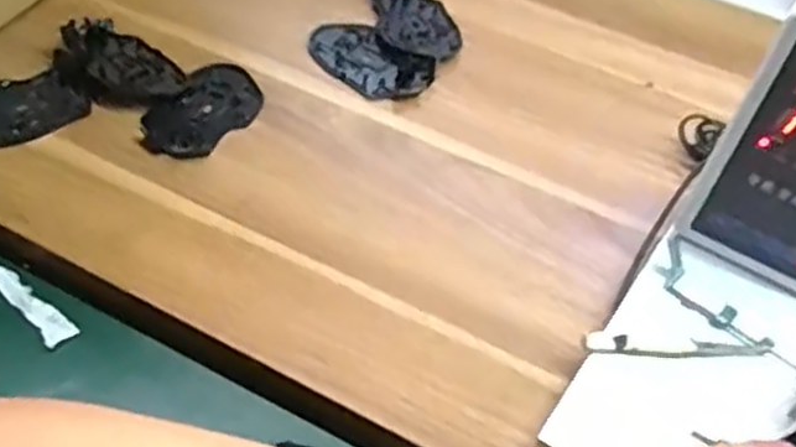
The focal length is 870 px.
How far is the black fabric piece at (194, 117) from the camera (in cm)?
69.3
